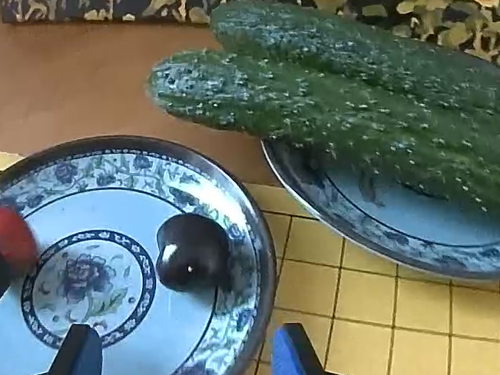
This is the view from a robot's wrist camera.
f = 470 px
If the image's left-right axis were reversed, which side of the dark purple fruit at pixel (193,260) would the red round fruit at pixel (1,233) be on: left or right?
Right.

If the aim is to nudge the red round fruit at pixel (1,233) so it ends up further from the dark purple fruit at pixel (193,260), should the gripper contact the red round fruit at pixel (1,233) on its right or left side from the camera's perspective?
Right.

